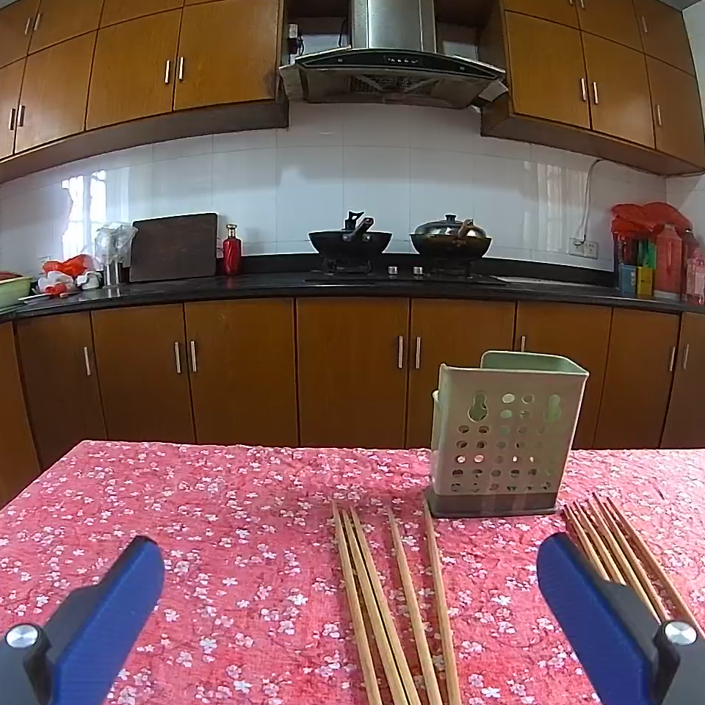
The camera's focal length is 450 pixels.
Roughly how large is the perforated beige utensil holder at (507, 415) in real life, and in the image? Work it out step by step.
True size ~ 15.4 cm
Edges: (503, 515), (513, 352)
Apparent size = sqrt((513 - 503)**2 + (515 - 352)**2) = 163 px
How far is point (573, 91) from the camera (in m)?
1.35
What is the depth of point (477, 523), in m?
0.40
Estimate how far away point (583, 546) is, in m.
0.35
